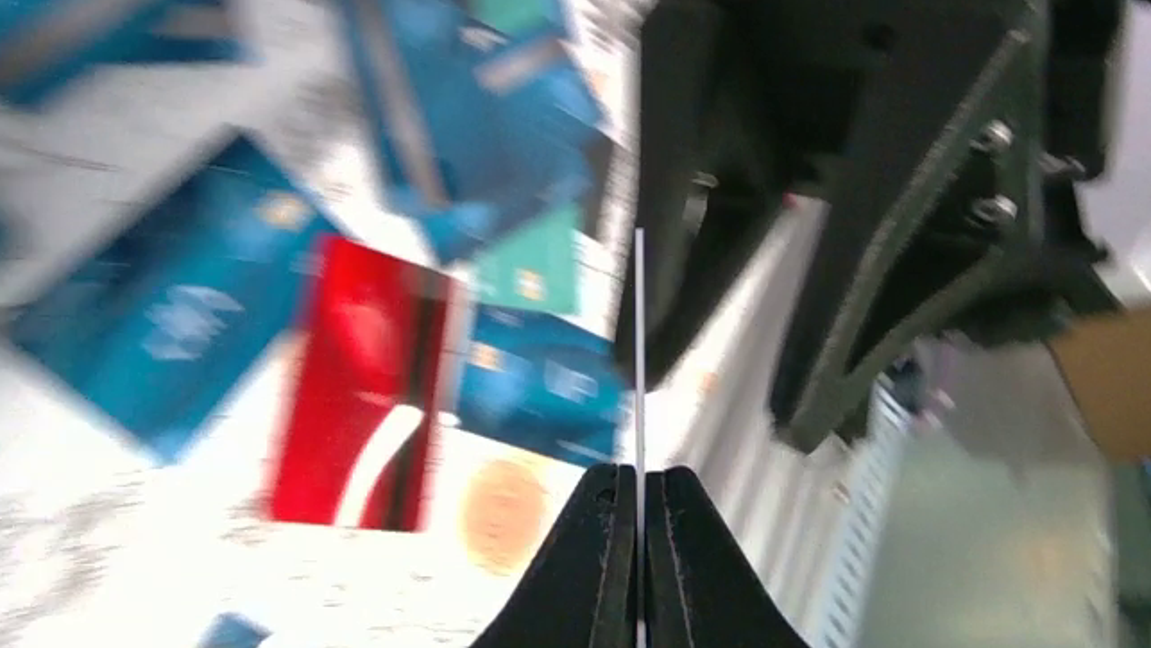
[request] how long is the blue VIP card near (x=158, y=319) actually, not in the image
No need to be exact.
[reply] 81 millimeters
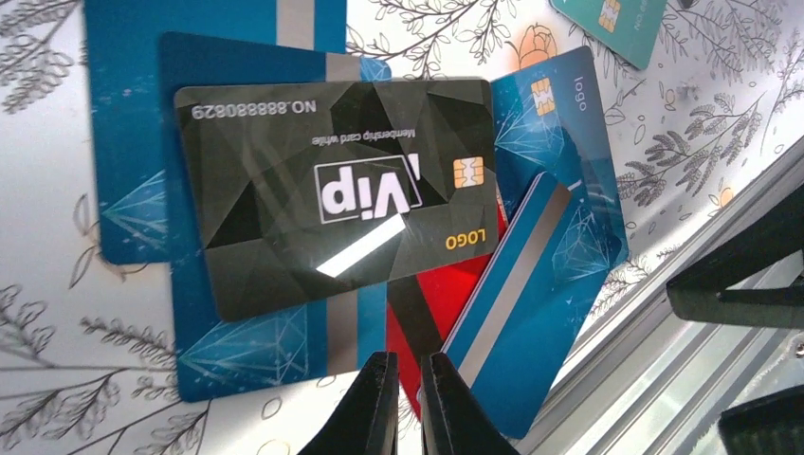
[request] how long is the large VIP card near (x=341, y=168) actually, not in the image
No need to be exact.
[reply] 85 millimeters
